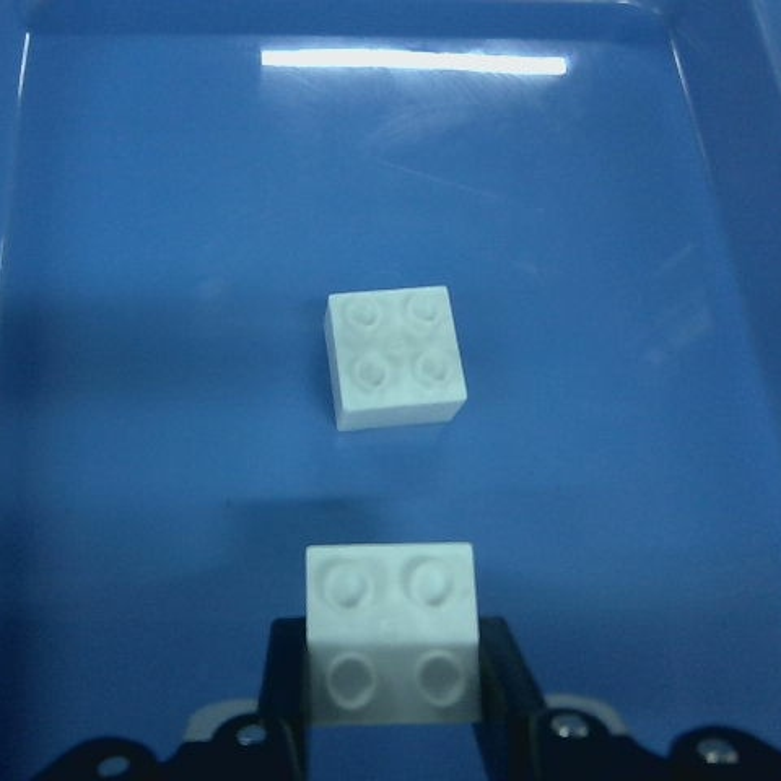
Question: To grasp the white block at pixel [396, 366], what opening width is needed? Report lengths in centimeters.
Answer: I'd say 3.2 cm.

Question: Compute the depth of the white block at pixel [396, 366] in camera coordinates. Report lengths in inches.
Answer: Somewhere near 7.5 in.

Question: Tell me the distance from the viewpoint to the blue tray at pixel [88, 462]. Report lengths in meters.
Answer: I'd say 0.196 m.

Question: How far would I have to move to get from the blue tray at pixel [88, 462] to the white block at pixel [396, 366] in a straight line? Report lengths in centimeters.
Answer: Around 8.3 cm.

